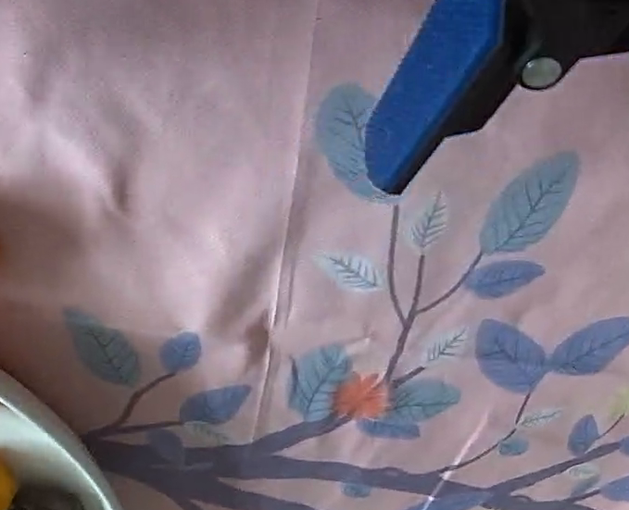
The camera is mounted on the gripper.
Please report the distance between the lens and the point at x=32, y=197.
7.0 inches

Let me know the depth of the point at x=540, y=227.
7.9 inches

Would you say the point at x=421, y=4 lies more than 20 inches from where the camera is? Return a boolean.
False

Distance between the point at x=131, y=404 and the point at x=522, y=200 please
7.1 inches

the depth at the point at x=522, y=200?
7.6 inches

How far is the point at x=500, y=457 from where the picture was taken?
10.5 inches

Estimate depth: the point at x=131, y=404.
9.1 inches

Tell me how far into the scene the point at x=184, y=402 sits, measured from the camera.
9.1 inches

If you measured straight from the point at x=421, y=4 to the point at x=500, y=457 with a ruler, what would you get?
8.4 inches

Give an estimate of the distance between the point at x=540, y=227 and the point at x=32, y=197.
7.1 inches

